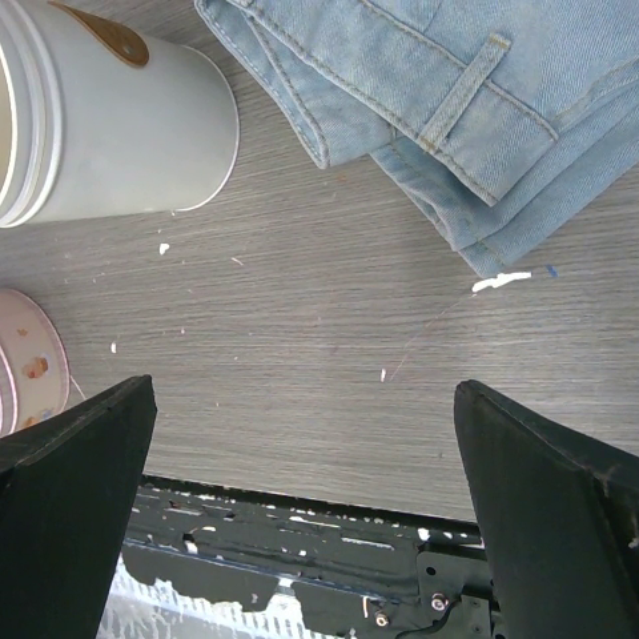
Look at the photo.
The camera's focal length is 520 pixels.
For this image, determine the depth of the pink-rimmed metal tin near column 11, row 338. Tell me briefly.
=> Around 42.9cm.
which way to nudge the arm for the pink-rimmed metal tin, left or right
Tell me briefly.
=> For the pink-rimmed metal tin, it's left.
